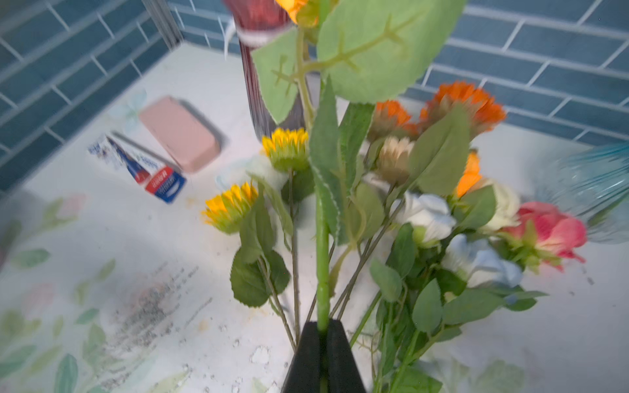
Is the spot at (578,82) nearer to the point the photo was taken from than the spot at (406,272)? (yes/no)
no
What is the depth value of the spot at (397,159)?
0.283 metres
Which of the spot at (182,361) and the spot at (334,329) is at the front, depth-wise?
the spot at (334,329)
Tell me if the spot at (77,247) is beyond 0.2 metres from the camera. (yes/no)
yes
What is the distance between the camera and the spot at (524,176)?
0.348 metres
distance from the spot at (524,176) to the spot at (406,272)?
0.285 metres
